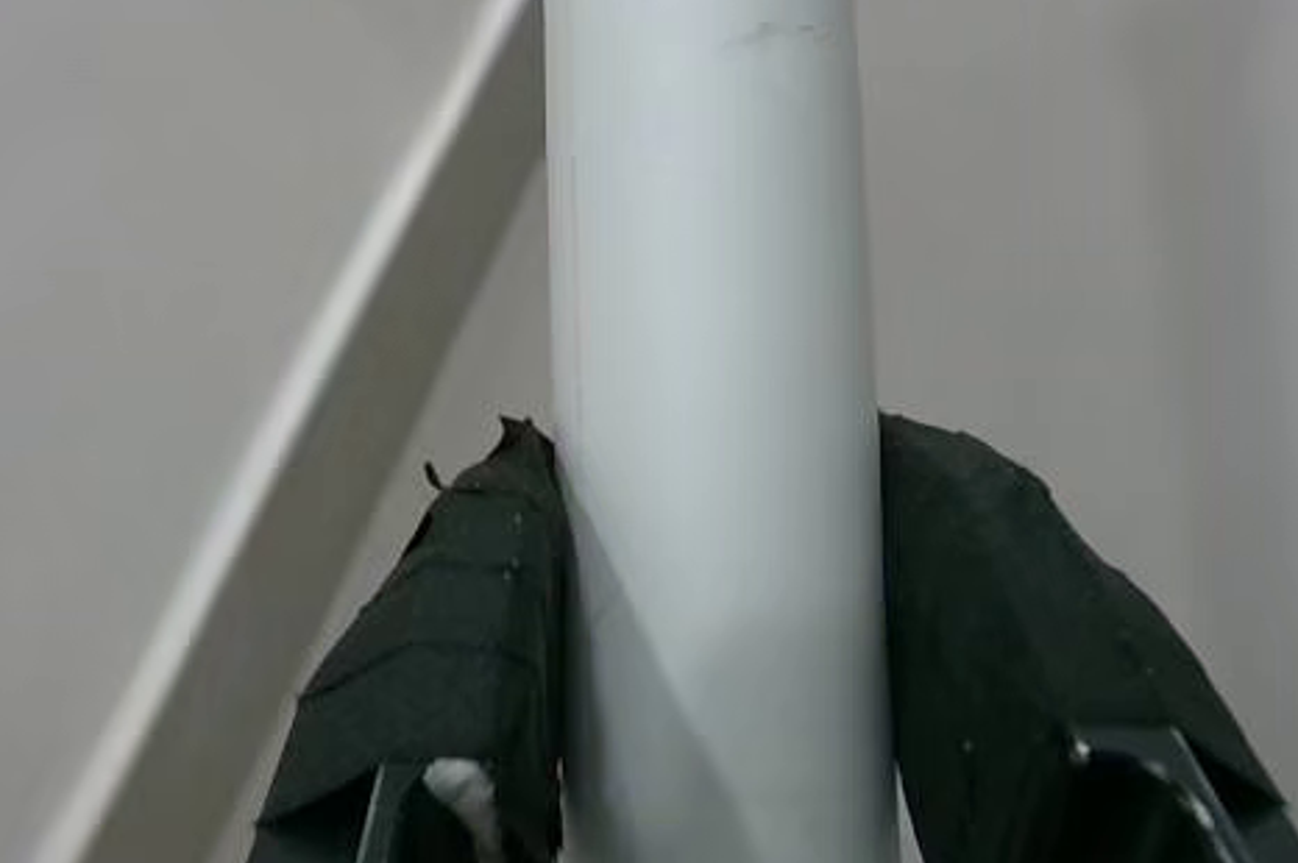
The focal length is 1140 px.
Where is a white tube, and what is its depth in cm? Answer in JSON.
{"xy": [731, 836], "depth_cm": 7.8}
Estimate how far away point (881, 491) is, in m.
0.091
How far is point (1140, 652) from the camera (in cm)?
6.6
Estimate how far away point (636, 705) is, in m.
0.082
